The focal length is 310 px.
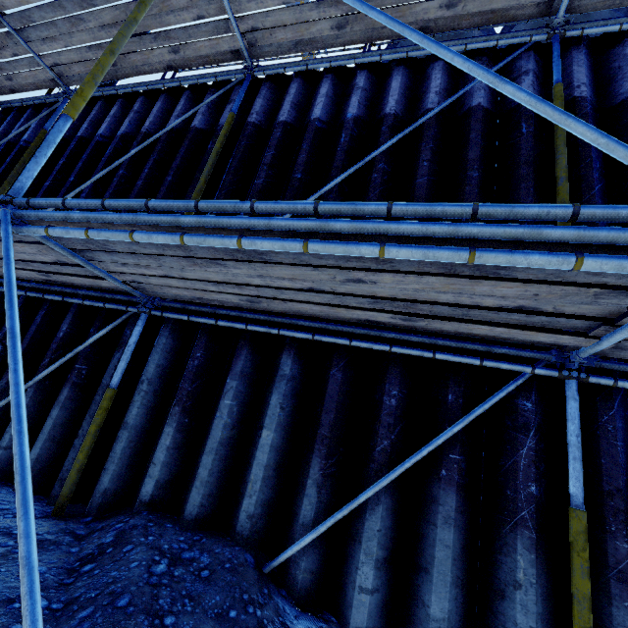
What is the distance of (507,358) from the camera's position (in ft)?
8.56

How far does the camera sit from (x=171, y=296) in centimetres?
330

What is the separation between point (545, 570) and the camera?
2.08 metres

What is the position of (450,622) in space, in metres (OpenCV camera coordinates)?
(0.90, 2.02, 2.06)

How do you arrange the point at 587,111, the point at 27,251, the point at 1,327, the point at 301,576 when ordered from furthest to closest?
the point at 1,327 > the point at 587,111 > the point at 27,251 > the point at 301,576

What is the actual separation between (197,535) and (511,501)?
2.42m

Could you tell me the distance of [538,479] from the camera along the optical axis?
223 cm

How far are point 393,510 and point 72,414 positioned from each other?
3.49m

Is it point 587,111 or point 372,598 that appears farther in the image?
point 587,111

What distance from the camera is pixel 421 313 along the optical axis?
2275 mm

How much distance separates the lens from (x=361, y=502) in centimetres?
237

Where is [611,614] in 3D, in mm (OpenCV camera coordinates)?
(1789, 1807, 1887)

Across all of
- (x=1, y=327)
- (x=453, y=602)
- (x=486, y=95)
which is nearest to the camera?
(x=453, y=602)

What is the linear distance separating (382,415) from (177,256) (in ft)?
6.72

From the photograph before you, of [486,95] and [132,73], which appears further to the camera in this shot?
[132,73]

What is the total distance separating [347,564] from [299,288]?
210 centimetres

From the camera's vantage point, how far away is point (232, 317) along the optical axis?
350cm

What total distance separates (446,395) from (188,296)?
2562mm

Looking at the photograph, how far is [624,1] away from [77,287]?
7.28 meters

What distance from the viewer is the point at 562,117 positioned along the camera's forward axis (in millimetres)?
1325

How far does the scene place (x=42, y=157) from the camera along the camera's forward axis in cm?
240

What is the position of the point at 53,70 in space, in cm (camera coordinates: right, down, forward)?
(-477, -446, 575)

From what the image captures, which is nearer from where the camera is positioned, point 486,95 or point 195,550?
point 195,550
